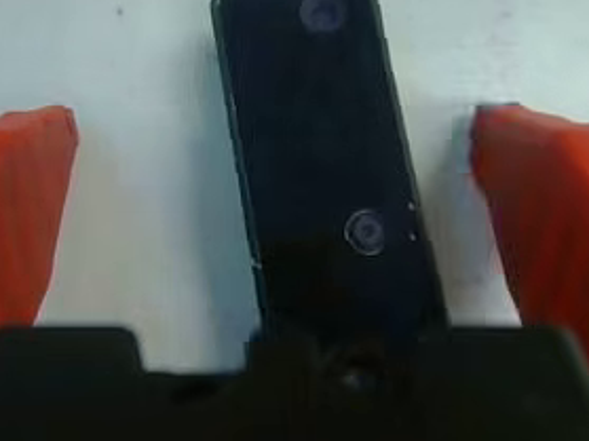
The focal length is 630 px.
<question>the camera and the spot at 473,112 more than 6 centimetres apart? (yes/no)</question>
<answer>yes</answer>
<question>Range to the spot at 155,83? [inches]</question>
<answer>5.3 inches</answer>
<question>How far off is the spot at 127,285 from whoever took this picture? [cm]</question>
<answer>13.2 centimetres</answer>
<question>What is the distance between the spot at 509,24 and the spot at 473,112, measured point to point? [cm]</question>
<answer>2.4 centimetres</answer>
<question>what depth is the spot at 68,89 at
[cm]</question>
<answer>13.4 centimetres</answer>
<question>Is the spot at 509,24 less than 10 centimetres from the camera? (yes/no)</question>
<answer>no</answer>
